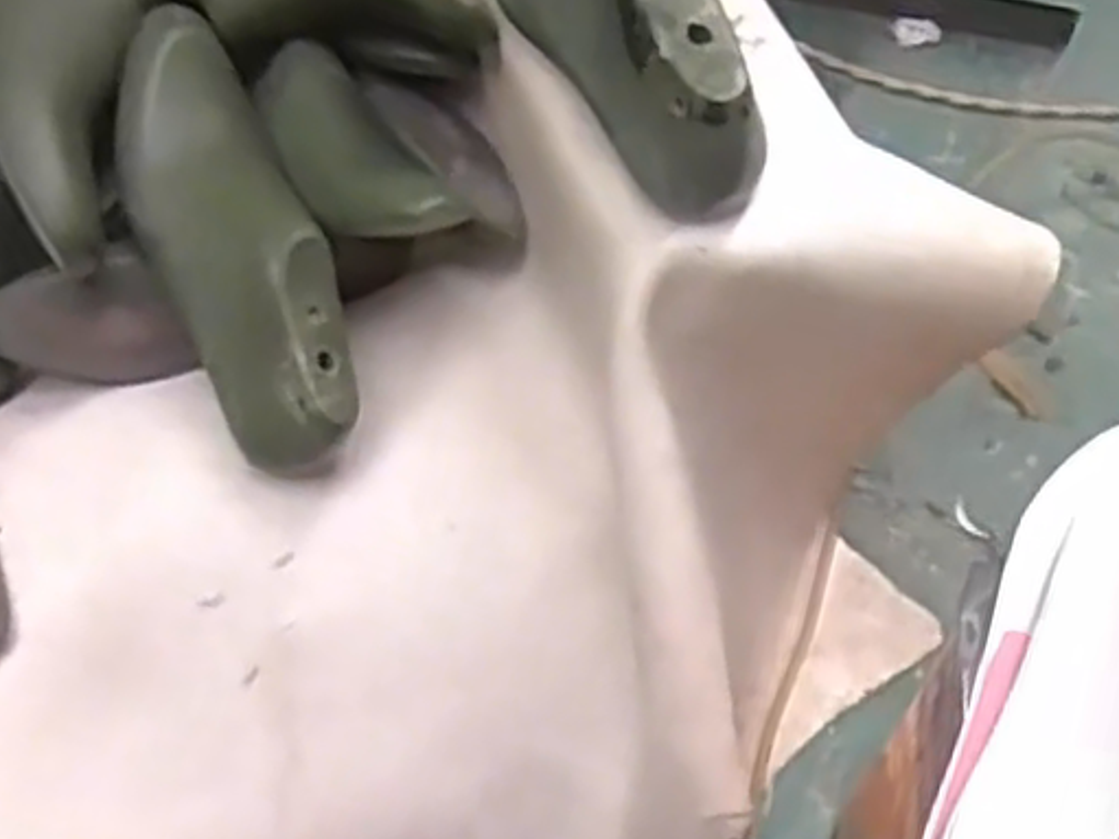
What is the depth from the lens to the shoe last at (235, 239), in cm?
76.9
